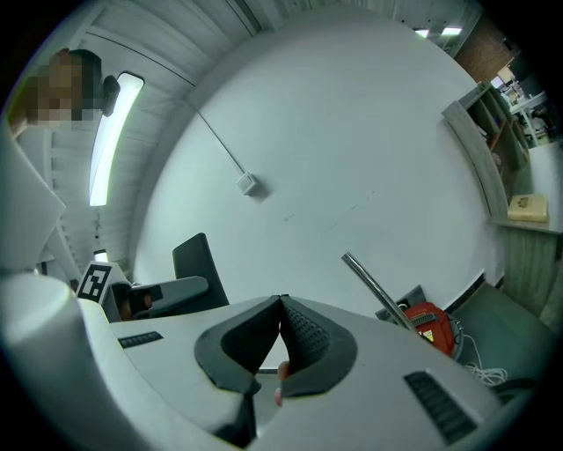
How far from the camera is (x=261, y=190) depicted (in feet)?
2.197

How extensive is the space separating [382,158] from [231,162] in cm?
77.8

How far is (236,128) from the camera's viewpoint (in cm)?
67.5

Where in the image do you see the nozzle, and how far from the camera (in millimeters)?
(378,289), 306 millimeters

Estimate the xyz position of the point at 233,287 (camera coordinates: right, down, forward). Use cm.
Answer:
(-31.8, 40.8, 80.8)

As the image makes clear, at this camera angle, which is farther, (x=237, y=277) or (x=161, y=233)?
(x=161, y=233)

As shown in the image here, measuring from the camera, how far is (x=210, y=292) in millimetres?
166

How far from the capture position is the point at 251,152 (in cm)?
66.3

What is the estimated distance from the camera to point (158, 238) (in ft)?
3.576

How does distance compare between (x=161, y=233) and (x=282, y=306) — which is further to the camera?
(x=161, y=233)

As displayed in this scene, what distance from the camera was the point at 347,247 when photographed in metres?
0.570

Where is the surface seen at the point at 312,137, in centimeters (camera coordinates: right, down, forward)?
(14.9, -42.2, 56.0)

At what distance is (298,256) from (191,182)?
896 mm

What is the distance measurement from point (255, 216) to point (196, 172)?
1.896 ft

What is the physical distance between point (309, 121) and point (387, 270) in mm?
816

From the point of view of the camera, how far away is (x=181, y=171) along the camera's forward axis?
866 millimetres

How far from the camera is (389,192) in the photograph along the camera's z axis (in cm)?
48.5

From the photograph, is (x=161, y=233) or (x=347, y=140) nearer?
(x=347, y=140)
